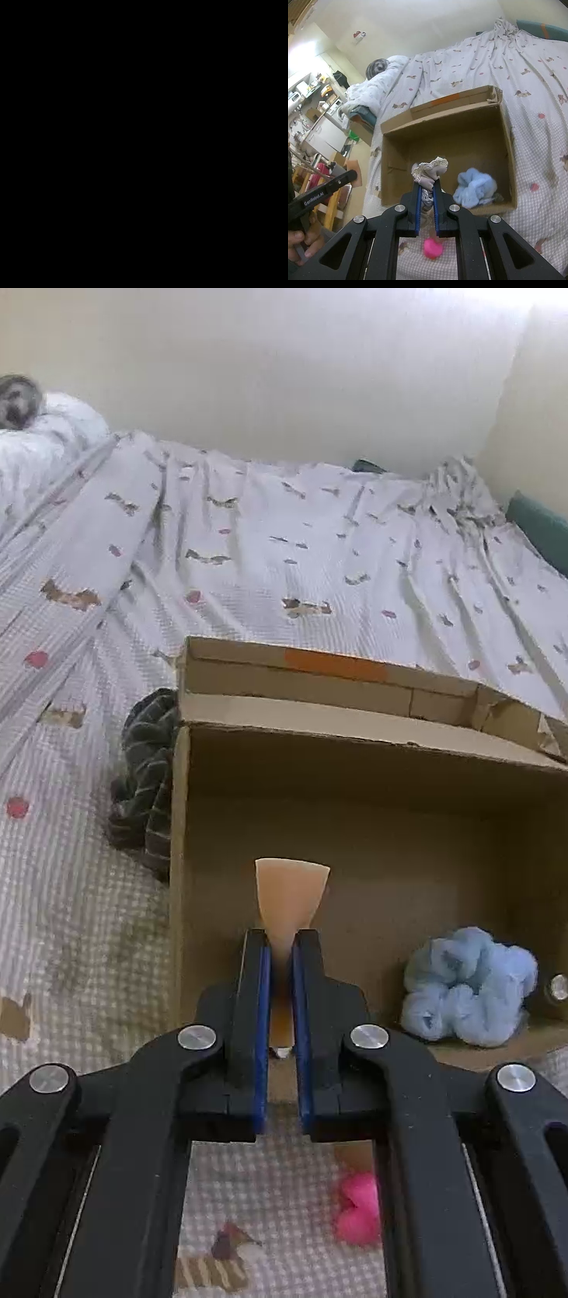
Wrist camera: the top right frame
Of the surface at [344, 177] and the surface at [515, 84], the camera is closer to the surface at [344, 177].
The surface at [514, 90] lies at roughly 385 millimeters from the camera.
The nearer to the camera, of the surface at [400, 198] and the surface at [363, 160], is the surface at [400, 198].
